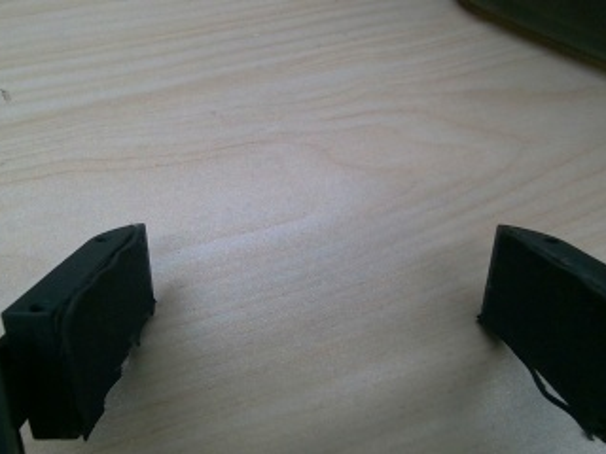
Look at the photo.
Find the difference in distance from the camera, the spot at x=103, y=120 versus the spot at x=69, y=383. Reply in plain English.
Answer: The distance from the camera to the spot at x=103, y=120 exceeds that to the spot at x=69, y=383 by 6.7 cm.
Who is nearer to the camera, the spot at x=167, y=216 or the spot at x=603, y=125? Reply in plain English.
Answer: Of the spot at x=167, y=216 and the spot at x=603, y=125, the one in front from the camera's view is the spot at x=167, y=216.
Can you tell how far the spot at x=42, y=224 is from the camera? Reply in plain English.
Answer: The z-distance from the camera to the spot at x=42, y=224 is 11.0 cm.
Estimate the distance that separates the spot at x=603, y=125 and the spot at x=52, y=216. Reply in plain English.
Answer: In the real scene, the spot at x=603, y=125 and the spot at x=52, y=216 are separated by 17.0 cm, point to point.
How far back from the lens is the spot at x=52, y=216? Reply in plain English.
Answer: The z-distance from the camera to the spot at x=52, y=216 is 11.1 cm.
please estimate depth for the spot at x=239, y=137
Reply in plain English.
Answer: The range from the camera to the spot at x=239, y=137 is 12.6 cm.
